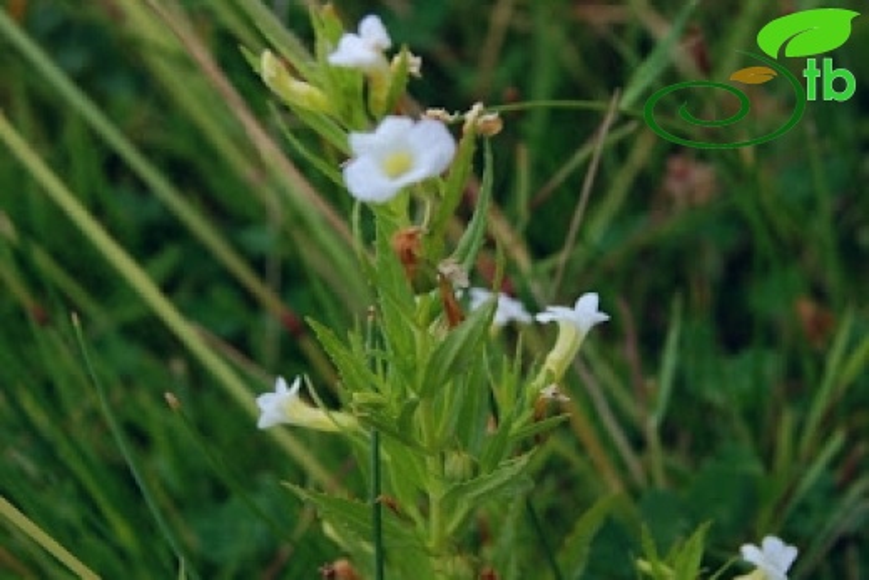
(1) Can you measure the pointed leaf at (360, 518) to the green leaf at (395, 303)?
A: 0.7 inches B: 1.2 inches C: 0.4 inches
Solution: B
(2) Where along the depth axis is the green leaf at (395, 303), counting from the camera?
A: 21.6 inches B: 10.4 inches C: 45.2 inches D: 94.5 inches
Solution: B
